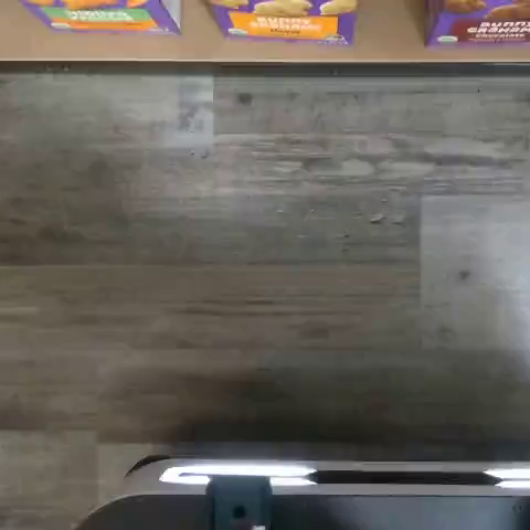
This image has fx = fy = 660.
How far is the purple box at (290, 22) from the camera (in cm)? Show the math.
True size ≈ 13.8 cm
Edges: (218, 22), (354, 22)
Size in the image = 354 - 218 = 136 px
Depth = focal length · true size / size in the image = 660 · 13.8 / 136 = 67.0 cm
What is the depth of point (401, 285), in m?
0.791
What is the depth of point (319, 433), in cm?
79.5
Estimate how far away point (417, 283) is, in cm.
79.1
